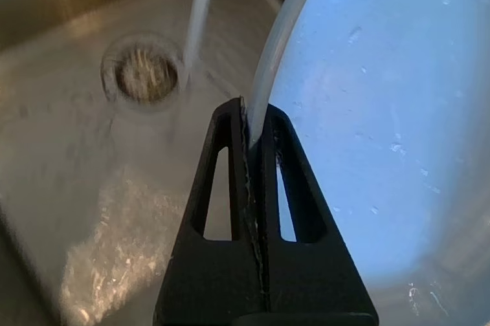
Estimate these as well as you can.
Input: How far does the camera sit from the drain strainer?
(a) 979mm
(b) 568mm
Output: b
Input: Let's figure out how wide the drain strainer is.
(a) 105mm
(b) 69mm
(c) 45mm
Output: a
